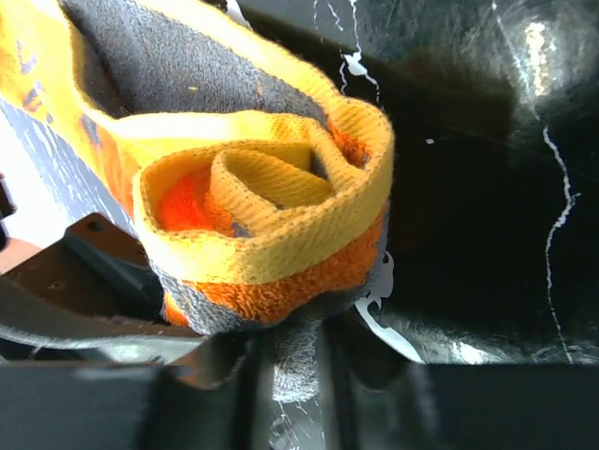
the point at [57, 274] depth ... 198 mm
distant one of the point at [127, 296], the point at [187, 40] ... The point at [127, 296]
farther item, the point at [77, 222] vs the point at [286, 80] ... The point at [77, 222]
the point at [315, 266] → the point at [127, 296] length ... 154 mm
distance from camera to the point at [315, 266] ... 86 mm
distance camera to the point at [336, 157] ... 93 mm
